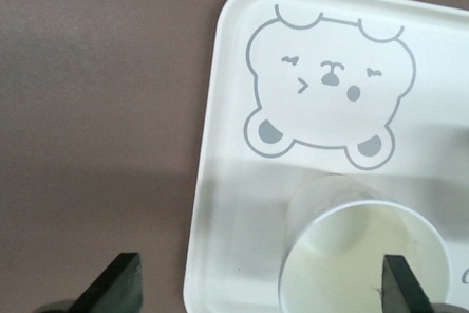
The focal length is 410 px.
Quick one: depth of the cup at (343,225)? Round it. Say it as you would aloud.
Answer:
twenty-six centimetres
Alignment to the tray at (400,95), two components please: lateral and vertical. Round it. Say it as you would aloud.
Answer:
eight centimetres to the right and seven centimetres up
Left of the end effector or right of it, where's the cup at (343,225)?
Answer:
right
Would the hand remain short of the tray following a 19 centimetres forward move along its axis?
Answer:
no
